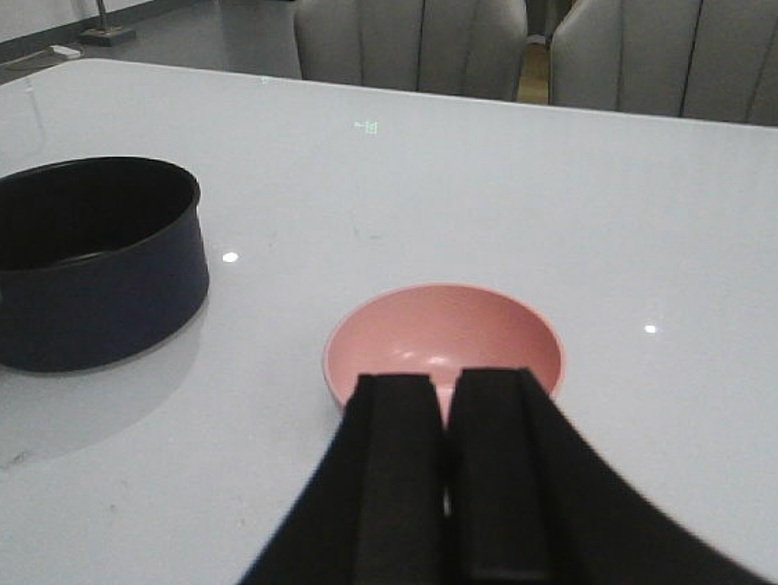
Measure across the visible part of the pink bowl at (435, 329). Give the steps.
Real size ≈ 13.1 cm
Edge pixels: (326, 350), (561, 350)
Apparent size = 561 - 326 = 235 px
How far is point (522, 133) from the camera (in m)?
0.819
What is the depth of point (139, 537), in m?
0.344
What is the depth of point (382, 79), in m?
1.454
